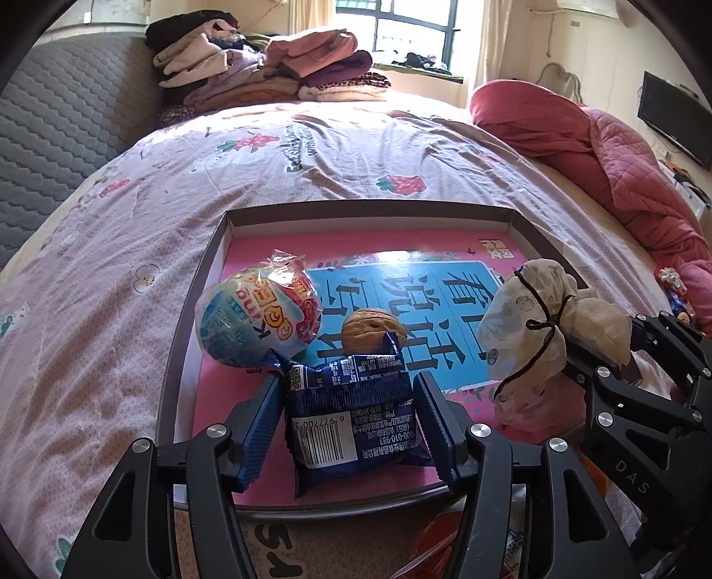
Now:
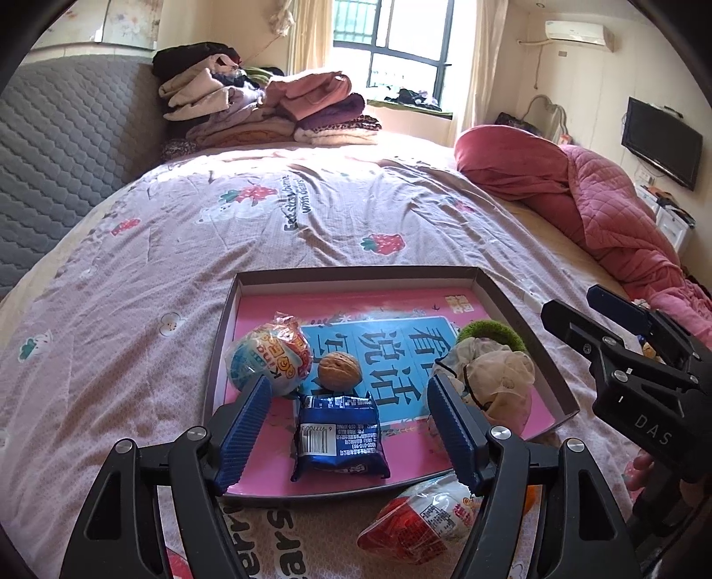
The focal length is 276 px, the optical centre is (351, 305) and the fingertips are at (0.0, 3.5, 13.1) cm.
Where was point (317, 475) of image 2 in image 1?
[330, 483]
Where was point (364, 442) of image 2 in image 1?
[398, 432]
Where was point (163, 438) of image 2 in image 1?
[126, 419]
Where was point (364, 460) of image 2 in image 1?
[398, 458]
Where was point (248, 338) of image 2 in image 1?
[228, 281]
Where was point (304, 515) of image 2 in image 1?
[306, 532]
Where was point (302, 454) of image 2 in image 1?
[305, 466]
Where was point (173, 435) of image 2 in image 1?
[139, 417]
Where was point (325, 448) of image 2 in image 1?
[339, 452]
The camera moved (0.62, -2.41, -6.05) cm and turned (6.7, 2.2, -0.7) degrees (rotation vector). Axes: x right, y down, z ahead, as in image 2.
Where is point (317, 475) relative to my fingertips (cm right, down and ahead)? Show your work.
Same point in image 1: (330, 483)
Lens distortion: too large to triangulate
Depth by eye ≈ 16.2 cm
Right of the camera ≈ -2.4 cm
Down from the camera ≈ 11.7 cm
Offset = (right, down, depth) − fingertips = (-2.4, 11.7, 16.2) − (0.0, 3.5, 13.1) = (-2.4, 8.2, 3.1) cm
Between the fingers? no
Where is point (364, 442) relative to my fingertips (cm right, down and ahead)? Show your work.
Same point in image 1: (398, 432)
Lens distortion: too large to triangulate
Depth by eye ≈ 16.2 cm
Right of the camera ≈ 0.8 cm
Down from the camera ≈ 8.8 cm
Offset = (right, down, depth) − fingertips = (0.8, 8.8, 16.2) − (0.0, 3.5, 13.1) = (0.8, 5.3, 3.1) cm
Between the fingers? no
